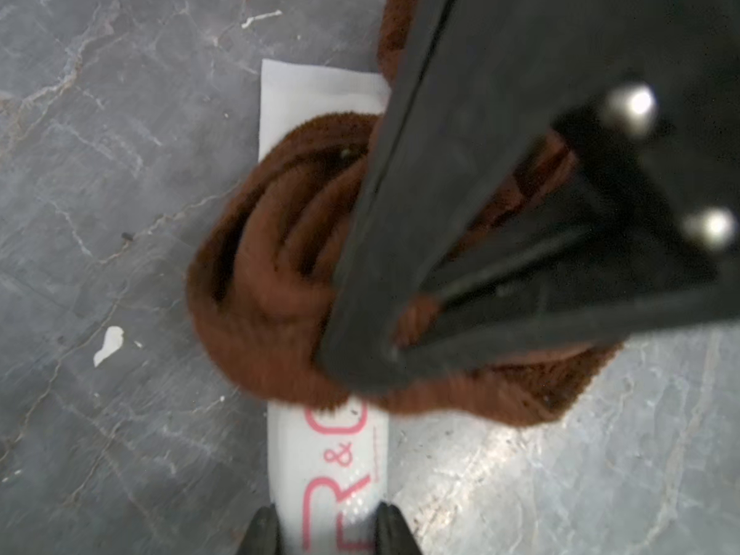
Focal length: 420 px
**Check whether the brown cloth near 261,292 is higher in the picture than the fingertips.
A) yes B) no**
A)

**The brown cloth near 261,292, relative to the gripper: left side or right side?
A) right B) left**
B)

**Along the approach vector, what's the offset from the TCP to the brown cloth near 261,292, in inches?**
0.6 in

